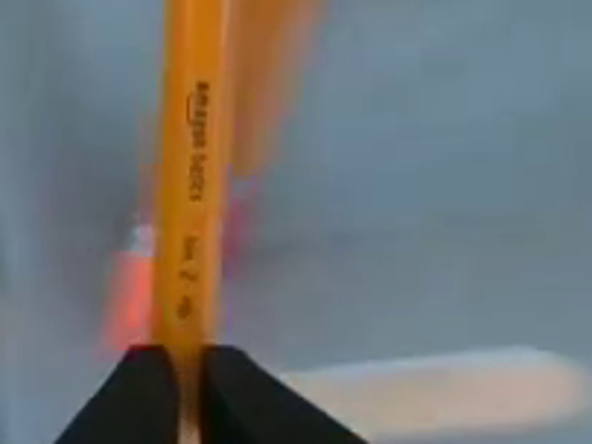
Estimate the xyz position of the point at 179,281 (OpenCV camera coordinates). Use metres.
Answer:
(-0.013, 0.006, 0.102)

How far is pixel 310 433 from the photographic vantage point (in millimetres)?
83

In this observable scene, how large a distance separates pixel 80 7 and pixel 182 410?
129 millimetres

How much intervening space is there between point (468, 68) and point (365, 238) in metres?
0.045

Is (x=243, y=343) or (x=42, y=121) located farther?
(x=243, y=343)

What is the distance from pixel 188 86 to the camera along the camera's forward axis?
0.099 meters

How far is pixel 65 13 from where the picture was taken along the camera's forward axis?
201 mm

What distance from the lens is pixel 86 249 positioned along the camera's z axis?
0.218 meters

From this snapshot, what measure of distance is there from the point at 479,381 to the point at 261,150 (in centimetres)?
8.3

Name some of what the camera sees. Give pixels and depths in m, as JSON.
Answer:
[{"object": "orange pencil", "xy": [188, 135], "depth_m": 0.100}]

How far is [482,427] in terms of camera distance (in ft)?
0.840

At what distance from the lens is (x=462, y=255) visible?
231 mm

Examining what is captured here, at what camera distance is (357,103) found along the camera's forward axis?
21.2 centimetres

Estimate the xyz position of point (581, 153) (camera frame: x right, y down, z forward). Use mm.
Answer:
(59, -15, 219)

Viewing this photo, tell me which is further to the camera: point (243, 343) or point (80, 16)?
point (243, 343)

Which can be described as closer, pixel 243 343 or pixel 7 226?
pixel 7 226

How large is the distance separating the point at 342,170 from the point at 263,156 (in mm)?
18

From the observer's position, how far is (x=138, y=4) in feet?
0.658
